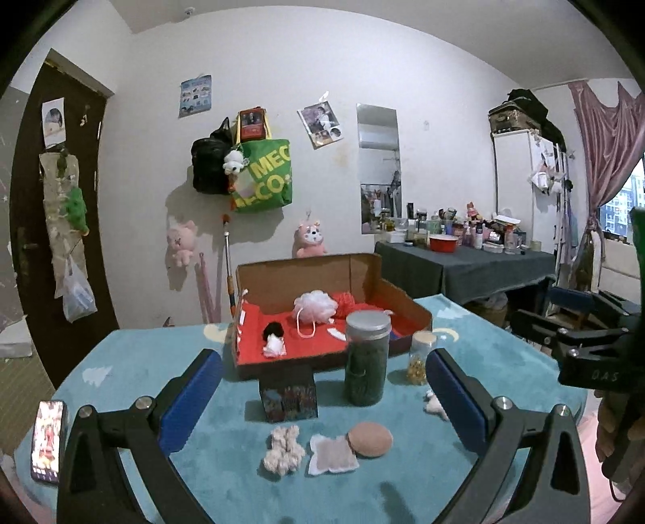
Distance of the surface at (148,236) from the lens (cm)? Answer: I'd estimate 119.4 centimeters.
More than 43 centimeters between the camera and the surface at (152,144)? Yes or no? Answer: Yes.
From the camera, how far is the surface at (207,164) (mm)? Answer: The surface at (207,164) sits about 1002 millimeters away.
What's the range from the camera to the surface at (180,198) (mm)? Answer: Roughly 1189 millimeters.
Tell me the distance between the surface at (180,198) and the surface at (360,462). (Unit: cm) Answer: About 145.6 centimeters apart.
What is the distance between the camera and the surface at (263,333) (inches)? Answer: Looks like 18.9 inches.
